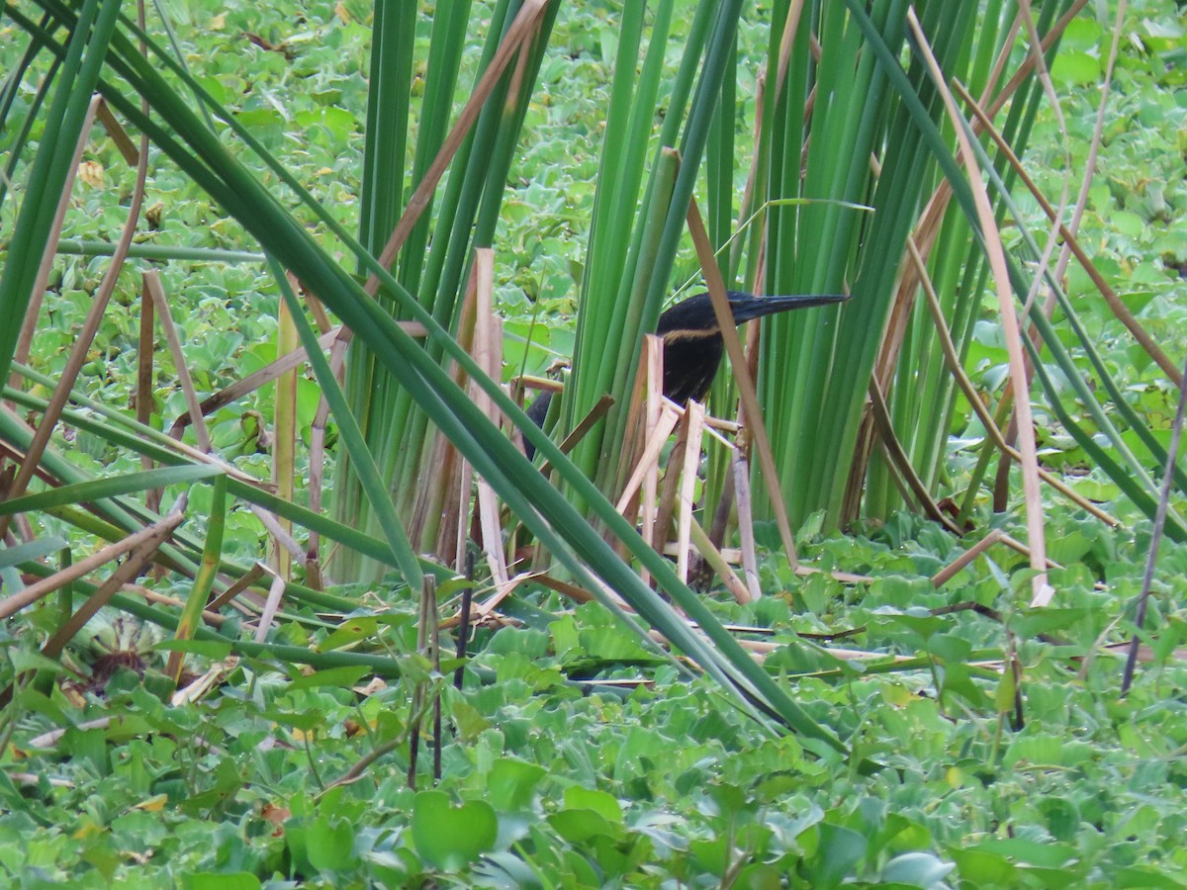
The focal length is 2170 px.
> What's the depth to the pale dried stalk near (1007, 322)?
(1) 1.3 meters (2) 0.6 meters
(1)
